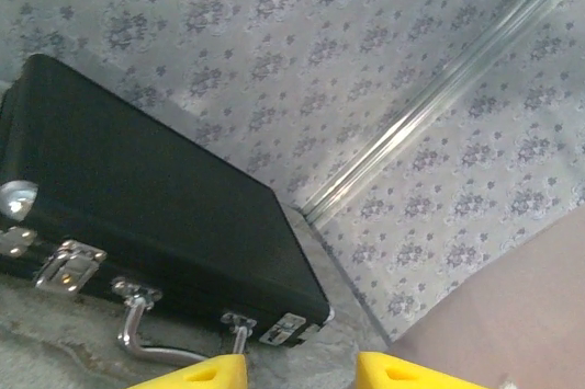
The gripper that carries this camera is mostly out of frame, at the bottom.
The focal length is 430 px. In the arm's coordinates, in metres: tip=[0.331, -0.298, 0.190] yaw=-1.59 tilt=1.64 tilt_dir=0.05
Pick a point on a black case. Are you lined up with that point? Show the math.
Black case: at (91, 186)
Spot straight below the gripper: below the image
Offset right in the image ≈ -0.088 m
Offset up in the image ≈ 0.188 m
Image right, in the arm's axes = (cos(yaw), sin(yaw)) = (cos(-1.59), sin(-1.59)) = (-0.019, -1.000)
Image up, in the arm's axes = (-sin(yaw), cos(yaw)) = (1.000, -0.019)
Move = offset right × image right + offset up × image up = -0.088 × (-0.019, -1.000) + 0.188 × (1.000, -0.019) = (0.190, 0.084) m
Target = tip + move = (0.331, -0.298) + (0.190, 0.084) = (0.521, -0.214) m
Distance to move = √(0.190² + 0.084²) = 0.208 m
Lined up (within 0.02 m)? 0.208 ≥ 0.02, so no
